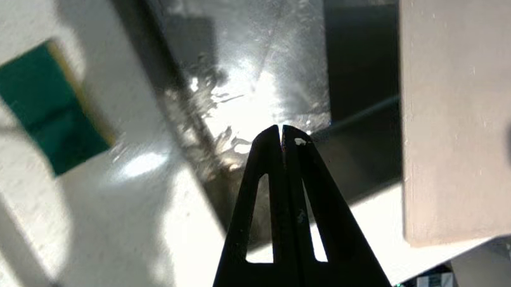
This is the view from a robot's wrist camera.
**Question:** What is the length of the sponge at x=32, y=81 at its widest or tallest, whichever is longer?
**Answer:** 3.7 inches

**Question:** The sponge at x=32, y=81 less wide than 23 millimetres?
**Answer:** No

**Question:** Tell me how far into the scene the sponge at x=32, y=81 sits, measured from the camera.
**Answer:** 12.4 inches

